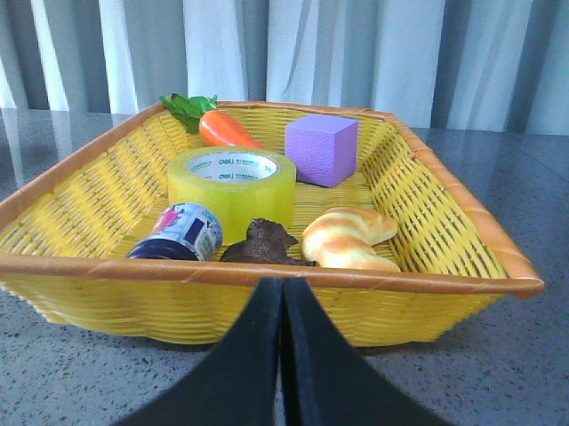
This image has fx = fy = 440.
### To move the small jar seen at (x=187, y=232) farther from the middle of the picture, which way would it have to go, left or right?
Left.

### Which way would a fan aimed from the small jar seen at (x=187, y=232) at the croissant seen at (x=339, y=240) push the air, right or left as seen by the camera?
Right.

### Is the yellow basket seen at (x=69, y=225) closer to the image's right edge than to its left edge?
No.

